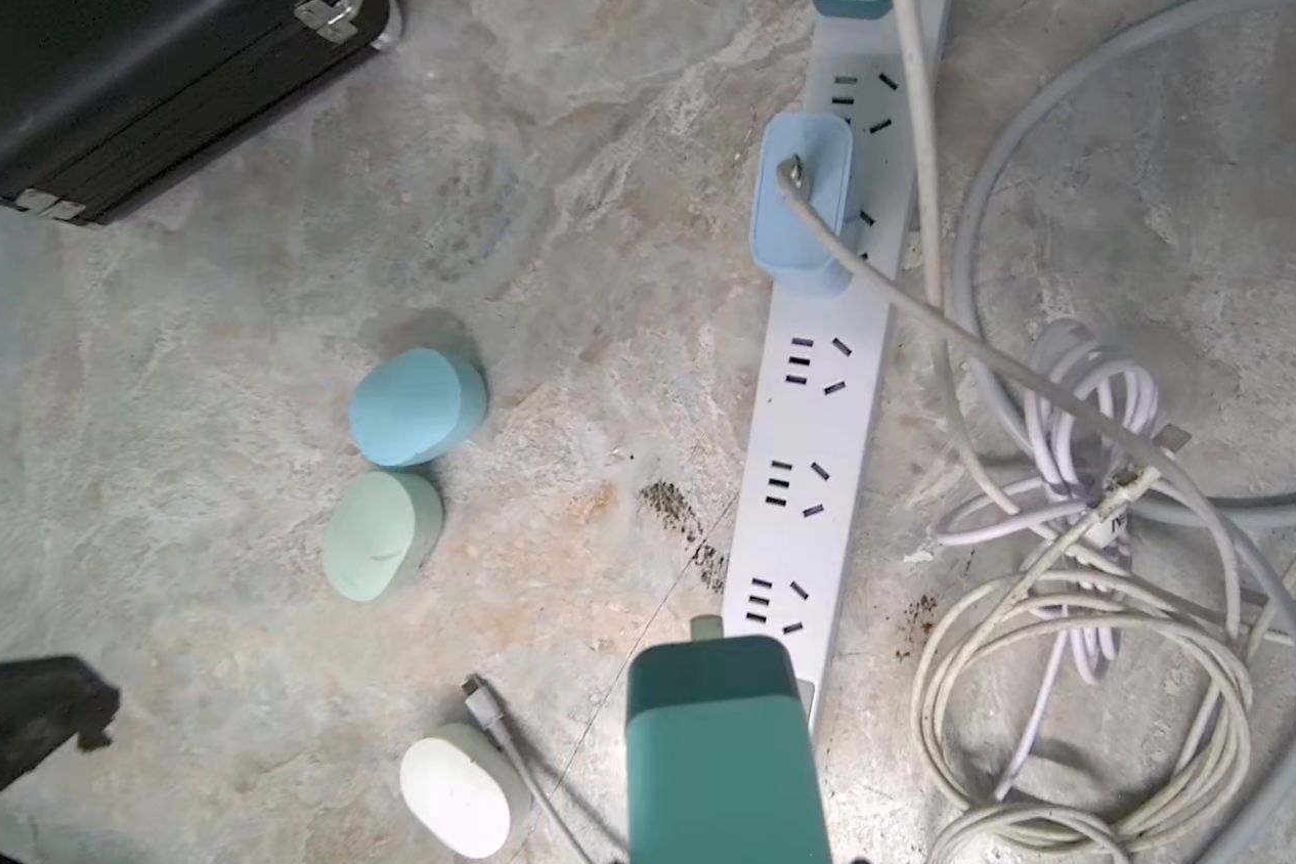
the blue earbud case at (417, 405) how wide
Round it. Spell it out. -> six centimetres
Please estimate how far the blue earbud case at (417, 405) lies from the green earbud case at (380, 534). Round it. Spell it out. -> six centimetres
What's the 3D distance the light blue adapter at (783, 243) to the white earbud case at (459, 787)? Round it. Spell it out. -> twenty-five centimetres
What width must the gripper clear to close on the white earbud case at (459, 787)? Round it. Spell it out. -> six centimetres
Between the black case at (130, 38) and the white power strip at (794, 465), how far is it? Round it. Spell it out. -> thirty-one centimetres
For this image, determine the depth of the white earbud case at (459, 787). Round it. Spell it out. -> thirty centimetres
